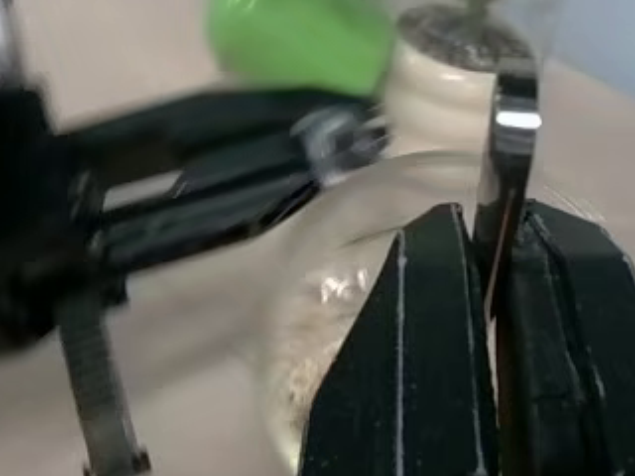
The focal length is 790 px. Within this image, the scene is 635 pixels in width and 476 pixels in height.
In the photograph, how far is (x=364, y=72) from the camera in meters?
0.38

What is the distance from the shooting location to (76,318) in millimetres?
174

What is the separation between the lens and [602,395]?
2.39 inches

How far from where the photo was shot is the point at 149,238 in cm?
17.8

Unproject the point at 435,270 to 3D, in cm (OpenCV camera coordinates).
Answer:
(1.1, 0.3, 7.5)

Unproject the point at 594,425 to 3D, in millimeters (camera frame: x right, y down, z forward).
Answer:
(21, 14, 60)

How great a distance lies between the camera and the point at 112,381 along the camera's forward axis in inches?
6.73

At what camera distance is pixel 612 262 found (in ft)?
0.24

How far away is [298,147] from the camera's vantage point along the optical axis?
180mm

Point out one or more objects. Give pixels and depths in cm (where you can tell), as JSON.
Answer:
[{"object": "spoon", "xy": [512, 147], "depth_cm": 7.0}, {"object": "mug", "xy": [358, 286]}]

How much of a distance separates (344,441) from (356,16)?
340mm

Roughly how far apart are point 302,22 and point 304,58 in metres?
0.02

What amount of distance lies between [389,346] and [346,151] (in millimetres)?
116

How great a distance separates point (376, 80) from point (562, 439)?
336mm

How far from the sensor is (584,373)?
6.3 cm
